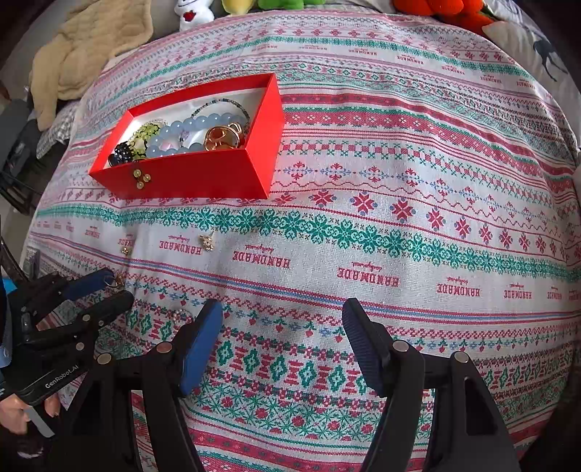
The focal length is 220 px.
Is it the case that the point at (162, 75) is closer to the camera than the point at (227, 363)?
No.
Tell me how far into the scene the point at (202, 361) sits, measured from the camera. Tell me briefly.
It's 78 millimeters away.
Which is the more distant of the point at (196, 281) and the point at (358, 290)? Tell me briefly.
That's the point at (196, 281).
So is the point at (150, 319) further from the camera than 91 millimeters, would you say?
Yes.
How much distance lies between the point at (202, 361) and the point at (257, 296), point to point? Tell me briefly.
It comes to 68 millimeters.
Depth to the point at (257, 296), please. Tell me briefly.
Somewhere near 142 millimeters.
Find the real distance, not the image one, between the point at (196, 281) and the point at (227, 363). Tell me briefly.
About 65 millimeters.
